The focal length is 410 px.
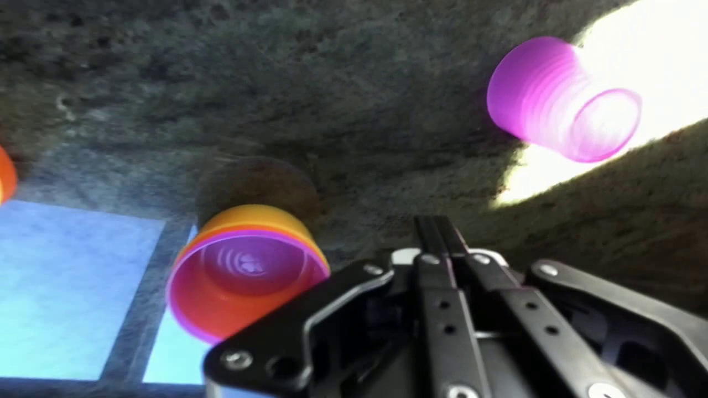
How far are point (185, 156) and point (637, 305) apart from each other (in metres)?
0.289

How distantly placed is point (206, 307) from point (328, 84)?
0.203 meters

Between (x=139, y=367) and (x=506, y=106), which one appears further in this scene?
(x=139, y=367)

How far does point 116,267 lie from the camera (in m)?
0.345

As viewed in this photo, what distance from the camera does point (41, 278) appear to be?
0.339 m

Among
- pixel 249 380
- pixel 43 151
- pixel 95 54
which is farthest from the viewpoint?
pixel 43 151

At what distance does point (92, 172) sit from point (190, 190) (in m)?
0.068

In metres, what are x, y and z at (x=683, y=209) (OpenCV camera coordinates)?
(0.333, 0.009, 0.415)

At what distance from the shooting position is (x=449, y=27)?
284 millimetres

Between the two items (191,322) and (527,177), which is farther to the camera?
(527,177)

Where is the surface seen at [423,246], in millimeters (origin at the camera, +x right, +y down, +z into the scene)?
(23, 16, 138)

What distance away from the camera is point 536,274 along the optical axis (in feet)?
0.400

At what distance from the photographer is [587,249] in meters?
0.423

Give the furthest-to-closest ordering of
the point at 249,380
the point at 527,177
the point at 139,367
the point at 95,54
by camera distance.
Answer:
the point at 139,367, the point at 527,177, the point at 95,54, the point at 249,380

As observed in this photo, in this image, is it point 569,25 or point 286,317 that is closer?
point 286,317

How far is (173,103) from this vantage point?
28.2cm

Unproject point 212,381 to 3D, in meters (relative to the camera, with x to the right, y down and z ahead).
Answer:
(-0.028, 0.035, 0.079)

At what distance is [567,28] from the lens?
0.298m

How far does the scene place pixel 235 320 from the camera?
34.4 centimetres

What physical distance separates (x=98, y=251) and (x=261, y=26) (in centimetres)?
22.7

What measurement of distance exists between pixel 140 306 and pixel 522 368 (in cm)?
37.3

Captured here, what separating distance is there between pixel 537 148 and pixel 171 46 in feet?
0.963

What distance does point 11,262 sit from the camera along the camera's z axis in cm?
32.7
